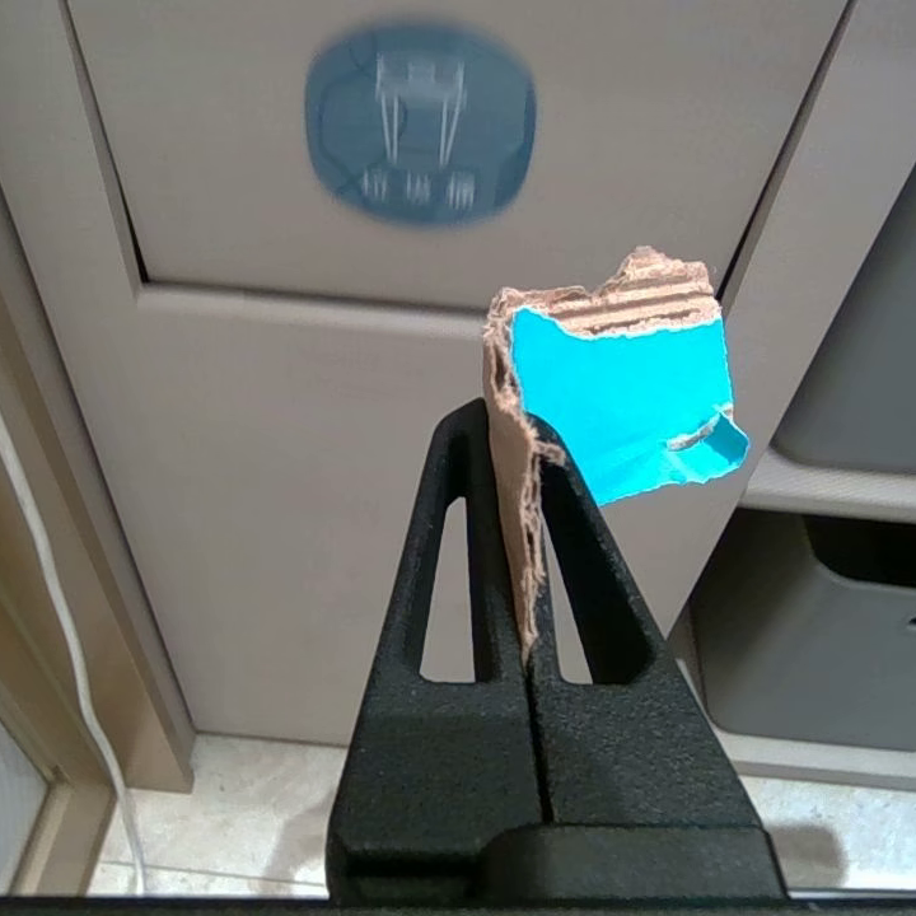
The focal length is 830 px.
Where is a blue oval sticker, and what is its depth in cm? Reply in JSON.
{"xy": [419, 124], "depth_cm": 35.6}
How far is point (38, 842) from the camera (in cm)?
69.9
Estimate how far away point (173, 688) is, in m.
0.771
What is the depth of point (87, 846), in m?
0.769
